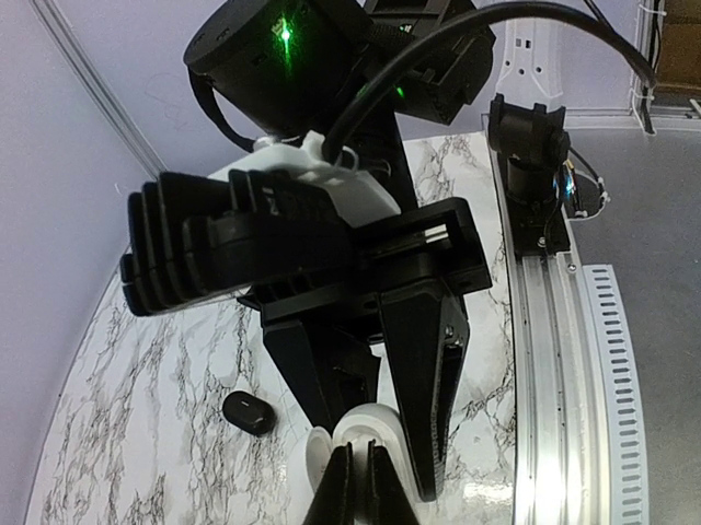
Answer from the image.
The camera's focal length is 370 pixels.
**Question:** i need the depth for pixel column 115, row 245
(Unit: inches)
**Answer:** I'd say 26.6 in.

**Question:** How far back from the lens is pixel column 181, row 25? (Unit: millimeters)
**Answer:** 505 mm or so.

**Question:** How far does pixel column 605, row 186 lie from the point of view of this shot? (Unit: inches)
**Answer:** Its depth is about 16.4 in.

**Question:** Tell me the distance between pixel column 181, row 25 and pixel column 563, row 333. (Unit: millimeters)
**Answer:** Around 740 mm.

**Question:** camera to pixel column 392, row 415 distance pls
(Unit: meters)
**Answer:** Around 0.115 m.

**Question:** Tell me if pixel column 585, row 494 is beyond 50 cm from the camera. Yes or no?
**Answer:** no

